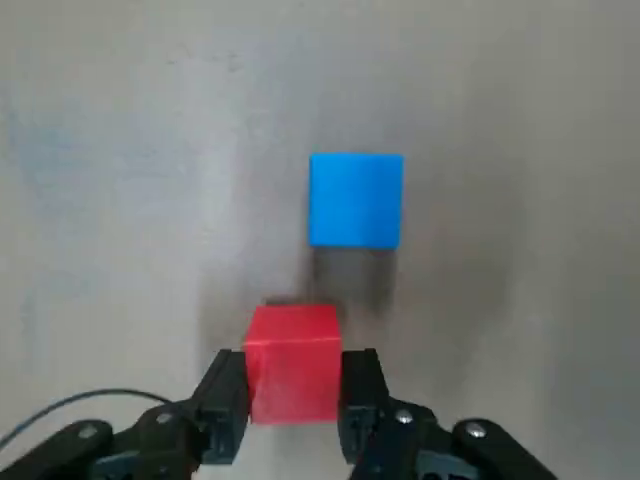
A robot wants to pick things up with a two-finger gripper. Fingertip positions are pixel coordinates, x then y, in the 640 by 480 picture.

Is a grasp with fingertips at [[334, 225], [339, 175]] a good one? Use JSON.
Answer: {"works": false, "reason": "too_narrow"}

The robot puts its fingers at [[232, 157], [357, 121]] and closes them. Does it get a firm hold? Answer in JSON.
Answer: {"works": false, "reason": "slips"}

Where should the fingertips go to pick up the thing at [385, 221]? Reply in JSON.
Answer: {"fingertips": [[287, 199], [415, 201]]}

